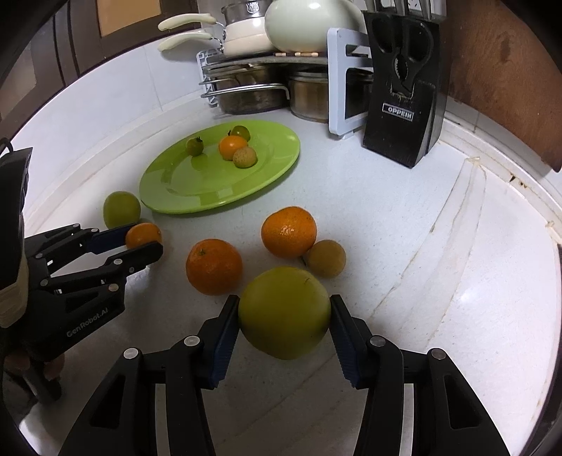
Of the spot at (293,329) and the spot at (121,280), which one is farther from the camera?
spot at (121,280)
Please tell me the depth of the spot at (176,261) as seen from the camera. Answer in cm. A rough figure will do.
18
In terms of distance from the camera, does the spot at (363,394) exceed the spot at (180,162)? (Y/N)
N
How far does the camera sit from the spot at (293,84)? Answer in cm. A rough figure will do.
31
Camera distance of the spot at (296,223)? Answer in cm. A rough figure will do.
15
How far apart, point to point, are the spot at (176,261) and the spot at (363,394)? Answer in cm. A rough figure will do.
18
